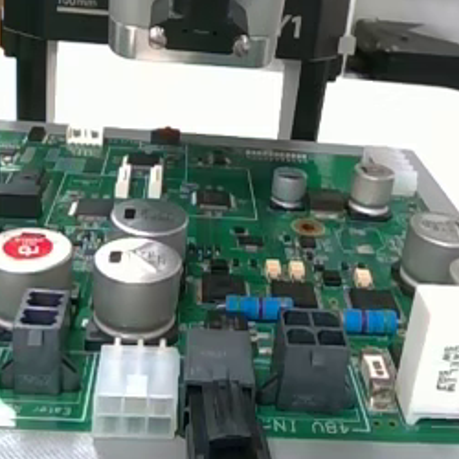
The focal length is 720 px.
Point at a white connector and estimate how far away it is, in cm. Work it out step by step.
Position in the image: (140, 391)
Endpoints: (133, 437), (137, 343)
Apparent span = √((137 - 133)² + (437 - 343)²) = 94 px
Real span ≈ 1.8 cm
Depth = focal length × real span / apparent span = 720 × 1.8 / 94 = 13.8 cm
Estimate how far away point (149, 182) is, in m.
0.221
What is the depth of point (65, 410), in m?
0.133
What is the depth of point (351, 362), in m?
0.157
